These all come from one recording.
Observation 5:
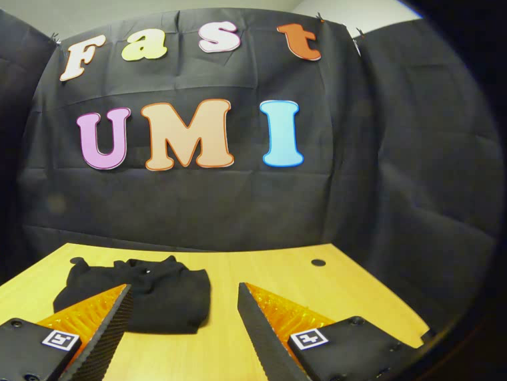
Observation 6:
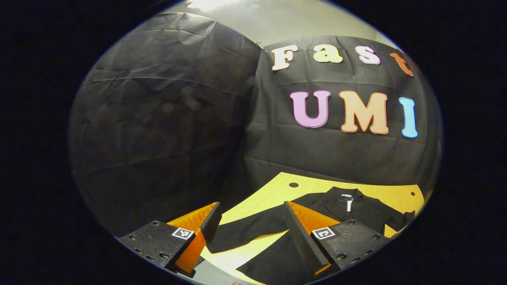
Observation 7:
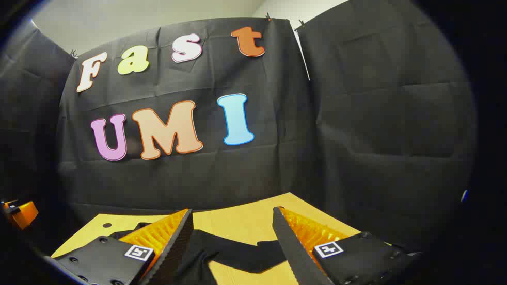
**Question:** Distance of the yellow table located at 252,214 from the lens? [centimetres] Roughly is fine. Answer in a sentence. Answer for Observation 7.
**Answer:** The estimated depth of the yellow table located at 252,214 from the camera is 71 cm.

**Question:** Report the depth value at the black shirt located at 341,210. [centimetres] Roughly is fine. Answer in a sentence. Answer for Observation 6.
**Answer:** The camera depth at the black shirt located at 341,210 is 34 cm.

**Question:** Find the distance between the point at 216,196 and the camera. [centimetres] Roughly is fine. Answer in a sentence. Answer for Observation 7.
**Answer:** The point at 216,196 has a depth from the camera of 88 cm.

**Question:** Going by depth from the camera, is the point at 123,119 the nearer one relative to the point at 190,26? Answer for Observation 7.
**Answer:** Yes

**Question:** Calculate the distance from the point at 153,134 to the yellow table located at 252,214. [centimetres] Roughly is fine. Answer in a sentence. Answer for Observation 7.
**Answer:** The point at 153,134 and the yellow table located at 252,214 sit about 69 cm from each other.

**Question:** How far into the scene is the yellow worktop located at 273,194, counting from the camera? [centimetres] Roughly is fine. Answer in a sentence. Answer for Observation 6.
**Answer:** The yellow worktop located at 273,194 is at a depth of 52 cm.

